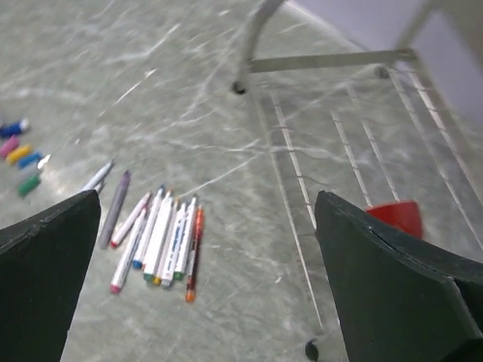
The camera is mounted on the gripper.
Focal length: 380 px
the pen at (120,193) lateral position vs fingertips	left 4.9 inches
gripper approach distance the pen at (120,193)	7.7 inches
